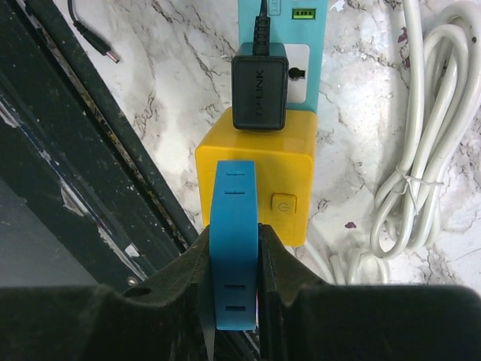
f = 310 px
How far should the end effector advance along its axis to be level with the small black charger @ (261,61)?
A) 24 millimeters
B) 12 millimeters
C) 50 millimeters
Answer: C
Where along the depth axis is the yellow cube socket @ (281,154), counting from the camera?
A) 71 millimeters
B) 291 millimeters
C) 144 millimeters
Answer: C
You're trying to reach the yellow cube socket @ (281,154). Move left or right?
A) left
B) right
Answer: B
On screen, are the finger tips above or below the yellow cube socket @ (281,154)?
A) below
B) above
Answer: A
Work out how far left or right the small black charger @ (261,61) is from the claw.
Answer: 9 millimeters right
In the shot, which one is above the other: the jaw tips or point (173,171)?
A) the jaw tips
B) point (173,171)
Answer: B
